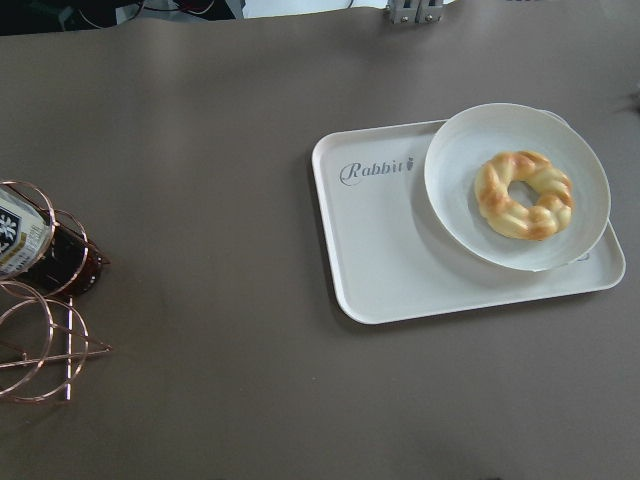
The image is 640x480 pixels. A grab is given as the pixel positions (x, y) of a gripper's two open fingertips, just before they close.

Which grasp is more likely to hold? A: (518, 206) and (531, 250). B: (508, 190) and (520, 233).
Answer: A

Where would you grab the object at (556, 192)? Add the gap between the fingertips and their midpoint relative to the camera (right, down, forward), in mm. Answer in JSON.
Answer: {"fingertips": [[522, 198], [522, 251]], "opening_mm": 62, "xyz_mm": [218, -20, 502]}

